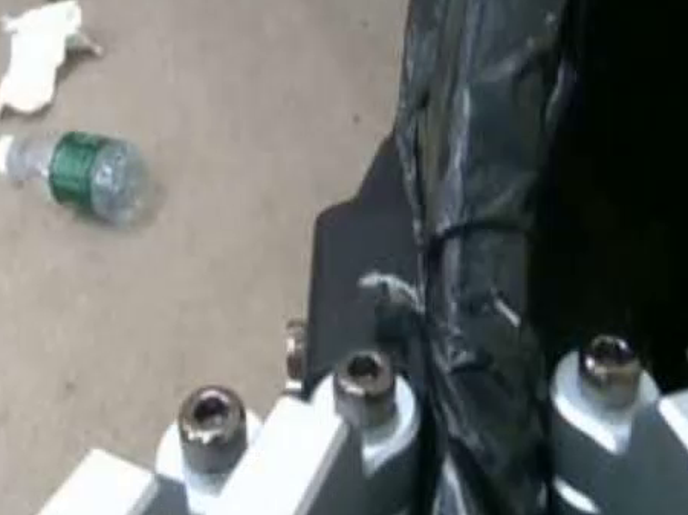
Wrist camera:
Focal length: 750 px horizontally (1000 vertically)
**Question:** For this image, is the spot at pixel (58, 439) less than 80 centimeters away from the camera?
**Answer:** Yes.

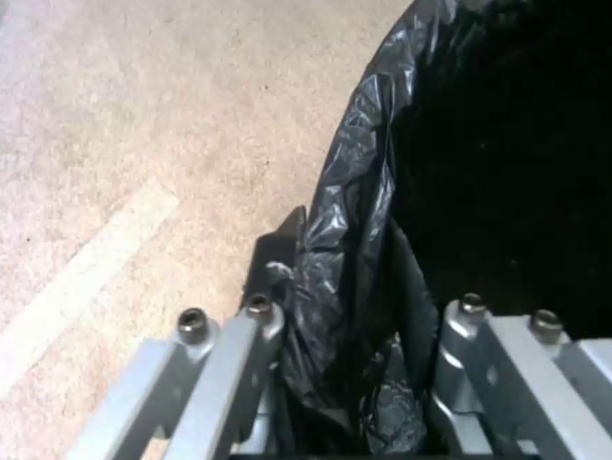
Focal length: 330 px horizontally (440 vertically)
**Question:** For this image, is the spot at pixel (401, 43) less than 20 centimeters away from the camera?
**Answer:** Yes.

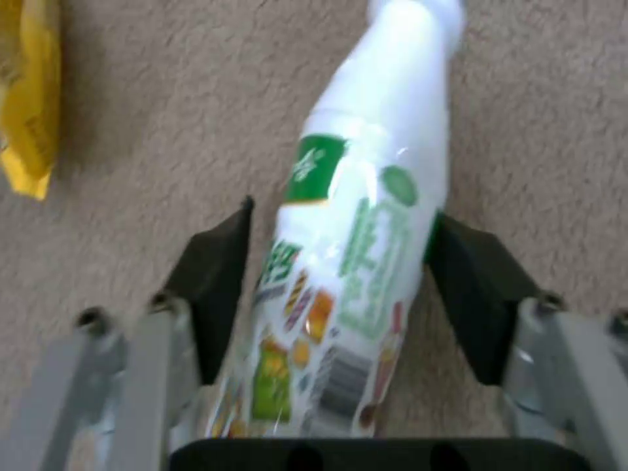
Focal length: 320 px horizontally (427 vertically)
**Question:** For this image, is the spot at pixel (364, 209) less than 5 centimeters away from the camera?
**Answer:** No.

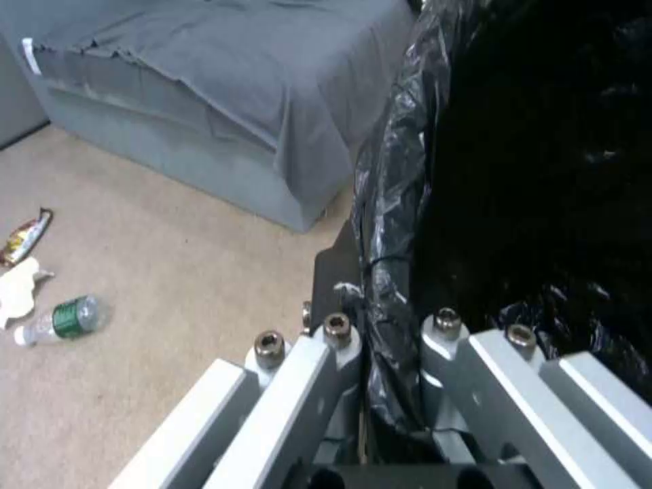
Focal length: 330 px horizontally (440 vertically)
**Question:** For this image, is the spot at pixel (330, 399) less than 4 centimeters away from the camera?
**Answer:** No.

